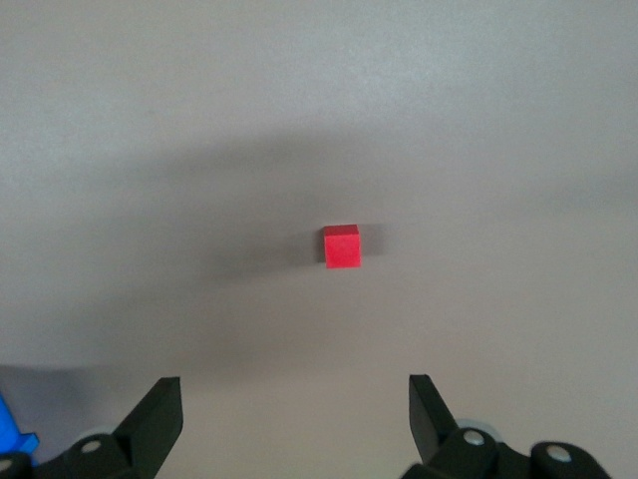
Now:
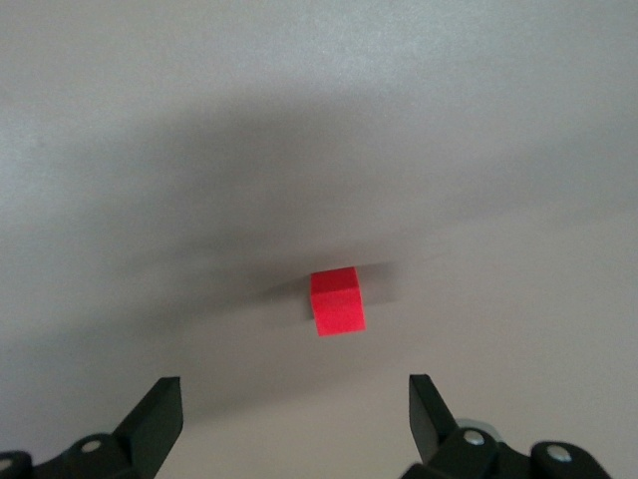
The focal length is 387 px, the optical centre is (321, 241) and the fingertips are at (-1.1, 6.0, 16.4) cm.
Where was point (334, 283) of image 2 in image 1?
[342, 231]
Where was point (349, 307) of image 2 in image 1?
[352, 248]
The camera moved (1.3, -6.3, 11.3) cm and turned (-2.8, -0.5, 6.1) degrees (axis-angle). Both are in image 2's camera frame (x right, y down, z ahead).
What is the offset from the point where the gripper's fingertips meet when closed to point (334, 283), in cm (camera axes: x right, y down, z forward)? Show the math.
Same point in image 1: (342, 231)
Lens distortion: small
With the camera's turn undone = (342, 231) rotated by (2.8, 0.5, -6.1) degrees = (343, 210)
Shift in y = 210 - 283 = -73 px
Pixels from centre = 210 - 241 = -31 px
Depth = (focal length * move down - pixels from centre * move ahead) / shift = (387 * (-6.3) - (-31) * 11.3) / (-73) = (-2438.1 - (-350.3)) / (-73) = -2087.8 / (-73) = 28.6 cm
Right of the camera = (x - centre x) * depth / focal length = (334 - 321) * 28.6 / 387 = 1.0 cm
Down from the camera = (y - centre y) * depth / focal length = (283 - 241) * 28.6 / 387 = 3.1 cm
Offset = (right, down, depth) - fingertips = (1.0, 3.1, 28.6) - (-1.1, 6.0, 16.4) = (2.1, -2.9, 12.2) cm
Between the fingers? no
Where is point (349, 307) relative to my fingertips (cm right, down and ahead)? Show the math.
Same point in image 1: (352, 248)
Lens distortion: small
With the camera's turn undone = (352, 248) rotated by (2.8, 0.5, -6.1) degrees = (355, 226)
Shift in y = 226 - 307 = -81 px
Pixels from centre = 226 - 241 = -15 px
Depth = (focal length * move down - pixels from centre * move ahead) / shift = (387 * (-6.3) - (-15) * 11.3) / (-81) = (-2438.1 - (-169.5)) / (-81) = -2268.6 / (-81) = 28.0 cm
Right of the camera = (x - centre x) * depth / focal length = (349 - 321) * 28.0 / 387 = 2.0 cm
Down from the camera = (y - centre y) * depth / focal length = (307 - 241) * 28.0 / 387 = 4.8 cm
Offset = (right, down, depth) - fingertips = (2.0, 4.8, 28.0) - (-1.1, 6.0, 16.4) = (3.1, -1.2, 11.6) cm
Between the fingers? no
